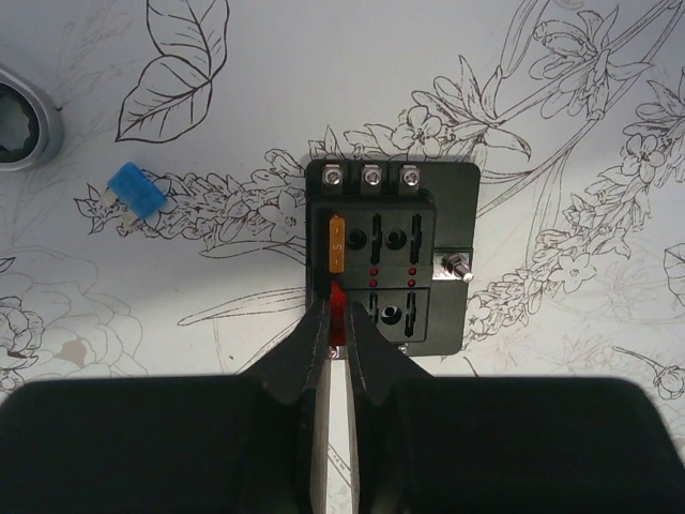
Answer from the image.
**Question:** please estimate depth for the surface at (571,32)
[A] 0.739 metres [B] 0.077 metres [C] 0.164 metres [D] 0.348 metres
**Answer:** [C] 0.164 metres

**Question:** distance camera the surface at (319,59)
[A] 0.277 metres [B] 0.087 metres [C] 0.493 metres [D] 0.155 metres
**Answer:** [D] 0.155 metres

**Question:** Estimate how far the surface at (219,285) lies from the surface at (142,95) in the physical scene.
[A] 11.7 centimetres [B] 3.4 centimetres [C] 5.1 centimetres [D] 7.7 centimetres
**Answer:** [D] 7.7 centimetres

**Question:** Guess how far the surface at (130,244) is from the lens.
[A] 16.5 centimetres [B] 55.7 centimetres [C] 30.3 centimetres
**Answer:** [A] 16.5 centimetres

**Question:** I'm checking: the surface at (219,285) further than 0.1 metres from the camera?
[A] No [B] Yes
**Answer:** [B] Yes

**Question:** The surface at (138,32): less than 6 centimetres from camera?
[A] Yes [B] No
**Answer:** [B] No

